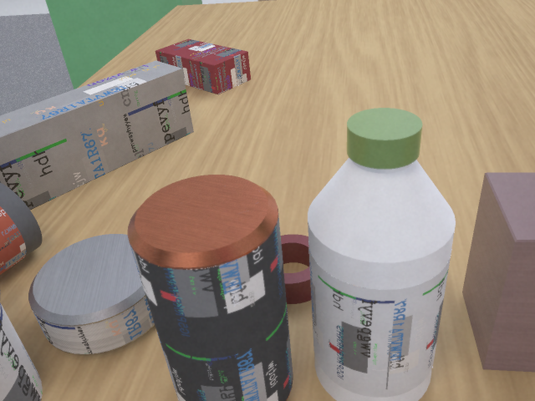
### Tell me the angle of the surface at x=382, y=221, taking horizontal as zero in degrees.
56°

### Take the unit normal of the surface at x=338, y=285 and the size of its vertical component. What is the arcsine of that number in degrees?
0°

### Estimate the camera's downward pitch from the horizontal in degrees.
34°

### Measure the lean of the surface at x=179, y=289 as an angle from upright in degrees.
0°

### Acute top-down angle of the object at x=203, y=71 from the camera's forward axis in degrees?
44°

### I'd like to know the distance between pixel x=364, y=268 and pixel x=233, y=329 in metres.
0.062 meters

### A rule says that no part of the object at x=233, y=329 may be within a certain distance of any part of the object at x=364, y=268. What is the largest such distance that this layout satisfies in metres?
0.013 meters

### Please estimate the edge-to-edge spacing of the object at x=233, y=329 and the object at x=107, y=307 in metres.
0.036 meters

